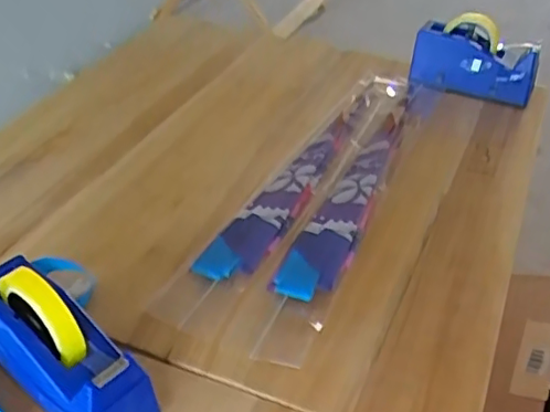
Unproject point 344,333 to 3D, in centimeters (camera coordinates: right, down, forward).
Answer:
(7.6, 13.9, 70.0)

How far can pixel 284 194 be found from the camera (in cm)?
85.5

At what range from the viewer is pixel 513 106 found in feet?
3.616

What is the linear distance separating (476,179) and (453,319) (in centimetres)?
28.5

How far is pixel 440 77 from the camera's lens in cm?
109.3

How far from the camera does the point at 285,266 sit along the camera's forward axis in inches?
29.42

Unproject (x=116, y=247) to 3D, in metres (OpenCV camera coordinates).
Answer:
(-0.198, 0.052, 0.800)

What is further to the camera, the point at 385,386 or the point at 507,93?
the point at 507,93

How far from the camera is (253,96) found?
3.715ft

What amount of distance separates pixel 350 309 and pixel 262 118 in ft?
1.536

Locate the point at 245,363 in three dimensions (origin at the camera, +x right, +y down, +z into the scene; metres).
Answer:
(-0.030, 0.163, 0.659)

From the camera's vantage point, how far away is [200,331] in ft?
2.279

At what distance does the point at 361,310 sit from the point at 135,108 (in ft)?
1.646

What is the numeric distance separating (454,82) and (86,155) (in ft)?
2.039

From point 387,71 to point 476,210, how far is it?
457 mm

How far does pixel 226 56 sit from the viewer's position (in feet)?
3.708

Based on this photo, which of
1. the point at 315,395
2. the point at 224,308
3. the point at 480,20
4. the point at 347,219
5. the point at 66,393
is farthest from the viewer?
the point at 480,20

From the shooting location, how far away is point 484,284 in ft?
2.329

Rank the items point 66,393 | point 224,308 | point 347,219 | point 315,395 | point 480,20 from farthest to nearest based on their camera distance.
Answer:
point 480,20 > point 347,219 > point 224,308 > point 315,395 > point 66,393

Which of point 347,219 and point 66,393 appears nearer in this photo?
point 66,393

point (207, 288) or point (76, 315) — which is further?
point (207, 288)

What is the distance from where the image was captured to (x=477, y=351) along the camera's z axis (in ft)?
2.295

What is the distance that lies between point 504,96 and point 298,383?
2.301 feet
